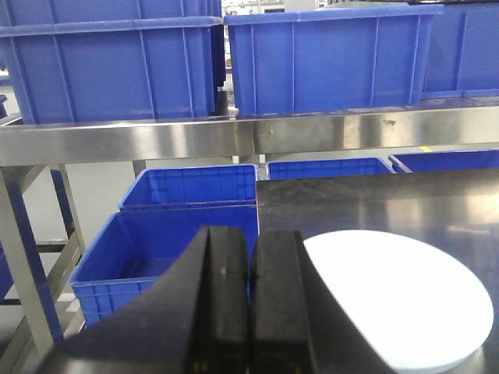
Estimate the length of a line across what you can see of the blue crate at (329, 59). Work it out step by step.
Real span ≈ 32.8 cm
Opposite edges: (232, 66), (427, 53)
Span in pixels = √((427 - 232)² + (66 - 53)²) = 195 px
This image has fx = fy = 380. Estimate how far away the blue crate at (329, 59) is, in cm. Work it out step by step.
Distance = focal length · real span / span in pixels = 380 · 32.8 / 195 = 63.9 cm
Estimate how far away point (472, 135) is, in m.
0.62
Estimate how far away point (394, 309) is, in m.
0.34
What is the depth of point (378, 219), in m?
0.50
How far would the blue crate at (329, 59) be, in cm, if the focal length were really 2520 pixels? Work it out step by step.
Distance = focal length · real span / span in pixels = 2520 · 32.8 / 195 = 423.9 cm
